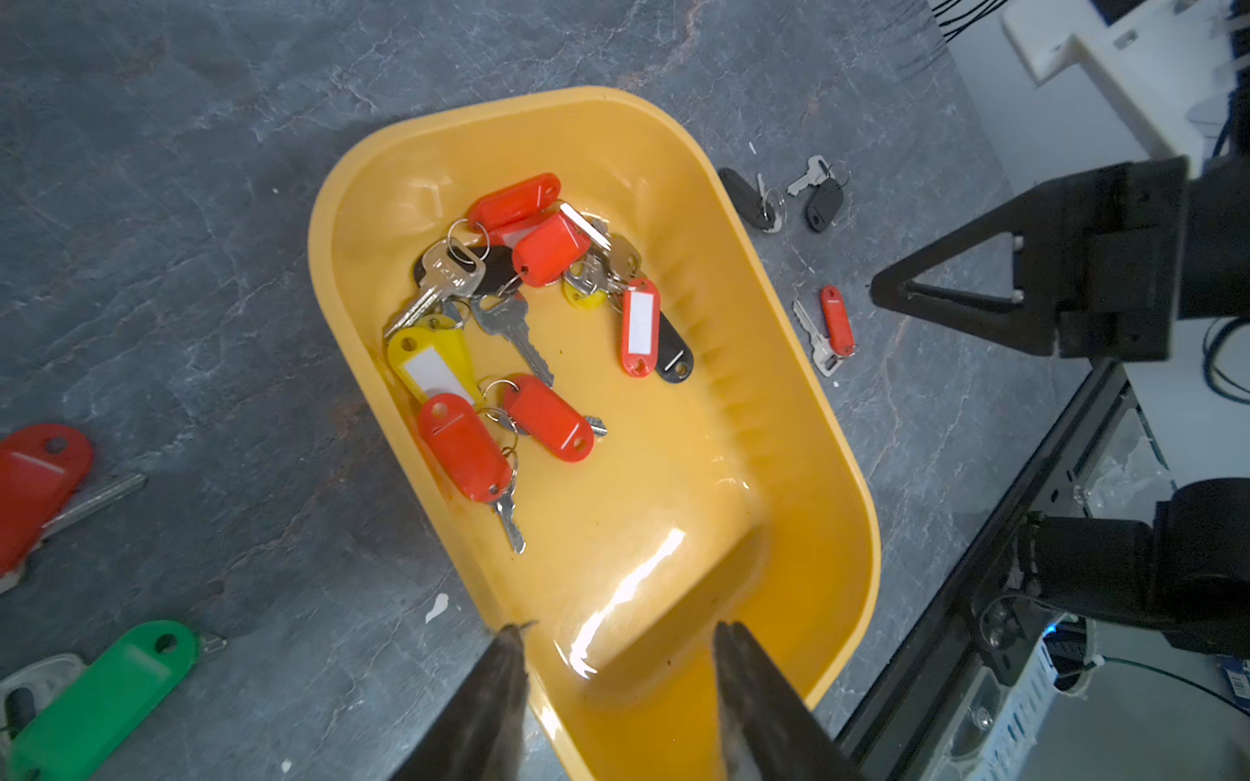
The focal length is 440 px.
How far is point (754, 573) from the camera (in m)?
0.244
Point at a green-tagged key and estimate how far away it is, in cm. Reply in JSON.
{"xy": [119, 698], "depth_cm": 13.7}
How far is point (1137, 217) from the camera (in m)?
0.151
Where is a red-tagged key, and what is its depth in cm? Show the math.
Position in the image: (536, 408)
Opposite edges: (505, 383), (590, 452)
Size in pixels = sqrt((590 - 505)**2 + (452 - 383)**2) = 109 px
Real size ~ 5.0 cm
Depth = focal length * real size / size in pixels = 440 * 5.0 / 109 = 20.2 cm
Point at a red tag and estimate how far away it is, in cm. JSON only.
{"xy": [640, 323], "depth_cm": 22.9}
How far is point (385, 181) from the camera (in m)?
0.148
